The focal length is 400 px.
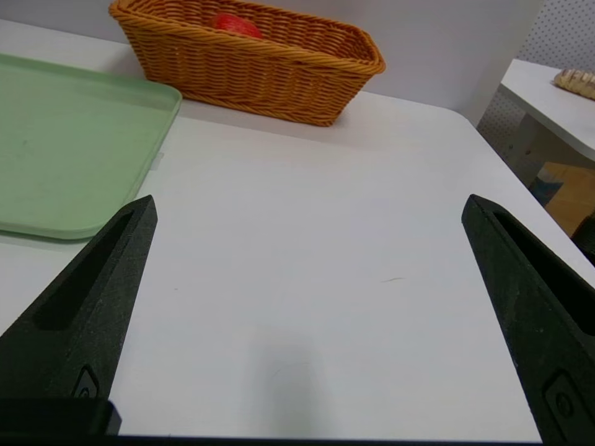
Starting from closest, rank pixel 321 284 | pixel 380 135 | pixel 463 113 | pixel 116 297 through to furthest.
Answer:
pixel 116 297, pixel 321 284, pixel 380 135, pixel 463 113

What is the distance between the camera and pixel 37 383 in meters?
0.059

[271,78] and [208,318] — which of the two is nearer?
[208,318]

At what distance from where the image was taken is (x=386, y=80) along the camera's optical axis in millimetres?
616

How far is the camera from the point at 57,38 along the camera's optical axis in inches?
20.31

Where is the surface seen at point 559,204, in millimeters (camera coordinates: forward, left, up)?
(1653, -1038, 73)

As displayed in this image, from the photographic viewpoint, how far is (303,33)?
54.6cm

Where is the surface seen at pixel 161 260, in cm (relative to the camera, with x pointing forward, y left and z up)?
(25.6, 8.9, -2.4)

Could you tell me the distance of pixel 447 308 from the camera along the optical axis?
28.5 centimetres

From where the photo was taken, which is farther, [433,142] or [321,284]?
[433,142]

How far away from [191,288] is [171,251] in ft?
0.112

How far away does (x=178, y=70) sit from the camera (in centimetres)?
42.7

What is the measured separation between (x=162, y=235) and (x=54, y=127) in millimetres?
171

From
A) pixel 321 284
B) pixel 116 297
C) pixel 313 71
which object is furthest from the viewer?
pixel 313 71

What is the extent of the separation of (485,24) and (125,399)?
62.9 cm

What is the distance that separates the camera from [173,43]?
396 mm

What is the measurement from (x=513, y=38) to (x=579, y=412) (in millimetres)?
647

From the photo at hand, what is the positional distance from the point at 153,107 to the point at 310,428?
353mm

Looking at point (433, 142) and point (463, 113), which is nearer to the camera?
point (433, 142)

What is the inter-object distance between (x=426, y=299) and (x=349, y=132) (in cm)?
25.6

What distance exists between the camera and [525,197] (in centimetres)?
45.3

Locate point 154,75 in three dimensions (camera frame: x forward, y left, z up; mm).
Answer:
(440, 160, 165)

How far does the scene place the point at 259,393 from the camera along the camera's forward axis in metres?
0.202
